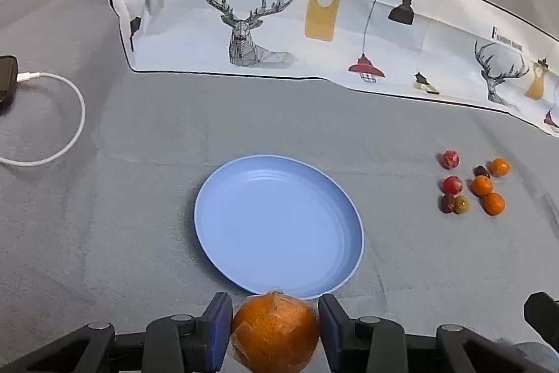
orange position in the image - <275, 341>
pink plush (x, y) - pink plush not found
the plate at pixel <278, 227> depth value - 44.7 cm
